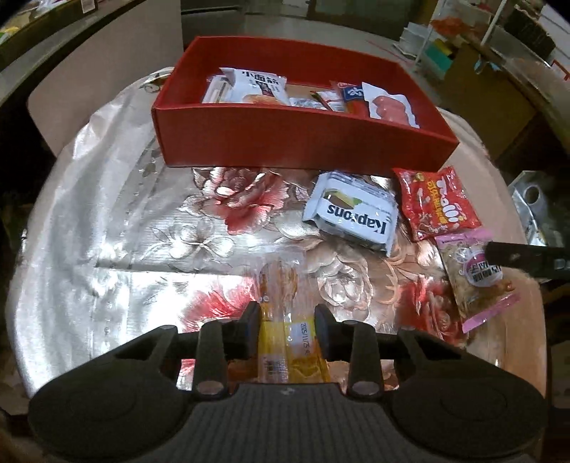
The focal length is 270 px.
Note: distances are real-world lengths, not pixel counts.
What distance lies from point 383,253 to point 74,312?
266 mm

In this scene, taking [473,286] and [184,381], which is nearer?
[184,381]

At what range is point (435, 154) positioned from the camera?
8.88 inches

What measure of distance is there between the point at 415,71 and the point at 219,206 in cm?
145.1

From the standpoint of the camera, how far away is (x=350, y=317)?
0.192 m

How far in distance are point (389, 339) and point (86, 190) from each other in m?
0.275

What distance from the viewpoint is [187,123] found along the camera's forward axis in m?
0.182

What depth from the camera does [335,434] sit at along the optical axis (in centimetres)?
4.4

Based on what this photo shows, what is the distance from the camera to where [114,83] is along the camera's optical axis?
0.293m

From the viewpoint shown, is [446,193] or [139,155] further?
[446,193]

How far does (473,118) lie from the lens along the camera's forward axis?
1.984 feet

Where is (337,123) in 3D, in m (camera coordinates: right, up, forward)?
(0.041, 0.100, 0.195)

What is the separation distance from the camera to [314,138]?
20.9 centimetres

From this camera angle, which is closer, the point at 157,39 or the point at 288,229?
the point at 288,229

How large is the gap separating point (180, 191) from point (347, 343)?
187mm

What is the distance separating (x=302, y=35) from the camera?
3.521 ft

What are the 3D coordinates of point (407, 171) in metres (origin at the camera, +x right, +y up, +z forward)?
(0.122, 0.076, 0.241)
